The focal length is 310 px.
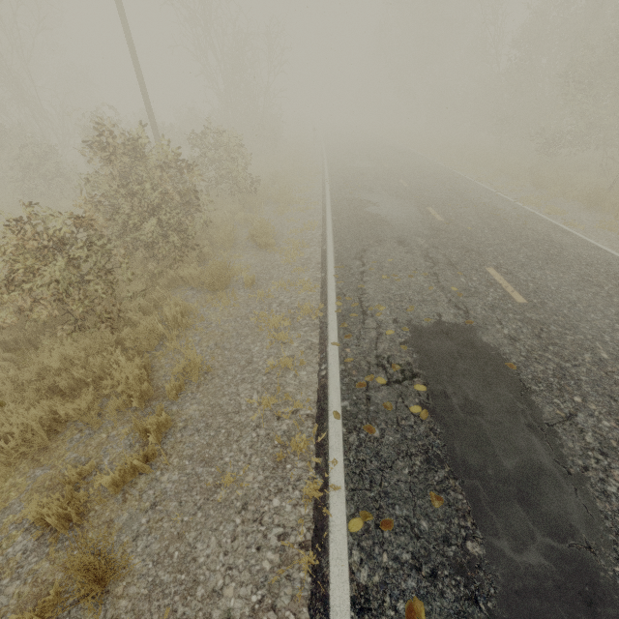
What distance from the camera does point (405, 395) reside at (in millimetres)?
4234

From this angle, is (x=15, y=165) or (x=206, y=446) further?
(x=15, y=165)

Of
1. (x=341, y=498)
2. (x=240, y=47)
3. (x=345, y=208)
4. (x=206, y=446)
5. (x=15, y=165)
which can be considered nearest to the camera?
(x=341, y=498)

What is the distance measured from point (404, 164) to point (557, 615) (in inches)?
803

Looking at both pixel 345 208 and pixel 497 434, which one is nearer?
pixel 497 434

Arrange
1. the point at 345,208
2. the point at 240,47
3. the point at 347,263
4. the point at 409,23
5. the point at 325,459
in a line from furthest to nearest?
the point at 409,23 → the point at 240,47 → the point at 345,208 → the point at 347,263 → the point at 325,459

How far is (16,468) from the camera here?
154 inches

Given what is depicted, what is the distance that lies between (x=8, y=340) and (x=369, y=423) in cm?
682

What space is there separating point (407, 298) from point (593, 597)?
15.0 ft

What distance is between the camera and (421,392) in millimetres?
4258

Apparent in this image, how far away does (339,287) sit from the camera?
684 cm

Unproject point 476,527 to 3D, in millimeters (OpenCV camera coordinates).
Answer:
(1560, 2040, 2895)

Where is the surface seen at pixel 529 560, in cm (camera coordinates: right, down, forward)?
(190, 216, 267)

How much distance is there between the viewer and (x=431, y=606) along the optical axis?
8.11 feet

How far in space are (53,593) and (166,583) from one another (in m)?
0.91

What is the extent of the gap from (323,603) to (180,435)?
2.48m

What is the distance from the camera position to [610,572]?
2564 mm

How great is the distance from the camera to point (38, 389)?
5.04 meters

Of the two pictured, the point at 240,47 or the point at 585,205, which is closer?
the point at 585,205

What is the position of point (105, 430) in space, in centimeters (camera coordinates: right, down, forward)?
(-275, 164, 418)

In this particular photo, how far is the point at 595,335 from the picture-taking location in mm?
5066

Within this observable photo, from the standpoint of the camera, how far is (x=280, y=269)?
809 centimetres
